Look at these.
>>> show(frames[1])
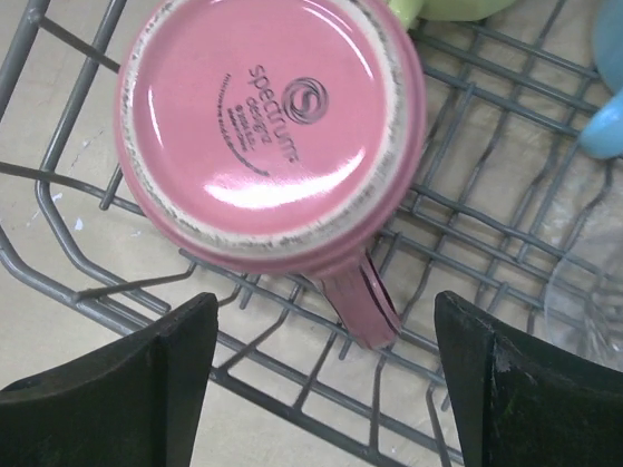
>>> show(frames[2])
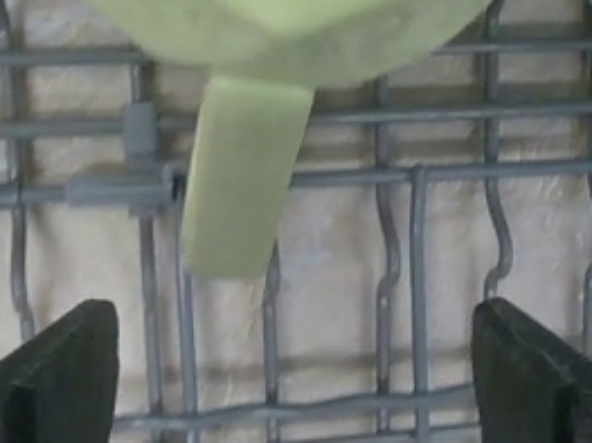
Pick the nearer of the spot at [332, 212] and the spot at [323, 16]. spot at [323, 16]
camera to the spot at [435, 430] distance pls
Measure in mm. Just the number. 237
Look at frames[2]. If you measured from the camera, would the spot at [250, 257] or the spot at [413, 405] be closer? spot at [250, 257]
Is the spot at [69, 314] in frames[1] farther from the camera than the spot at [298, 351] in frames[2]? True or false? True.
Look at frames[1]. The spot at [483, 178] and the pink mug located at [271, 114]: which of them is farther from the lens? spot at [483, 178]
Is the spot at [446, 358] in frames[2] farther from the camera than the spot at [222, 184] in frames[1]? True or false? True.
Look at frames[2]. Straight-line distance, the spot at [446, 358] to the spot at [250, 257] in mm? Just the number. 100
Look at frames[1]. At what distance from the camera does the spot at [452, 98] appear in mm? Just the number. 231
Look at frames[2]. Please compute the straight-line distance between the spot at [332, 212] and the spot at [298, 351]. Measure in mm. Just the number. 37
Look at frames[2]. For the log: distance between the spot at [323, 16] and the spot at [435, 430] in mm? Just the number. 162
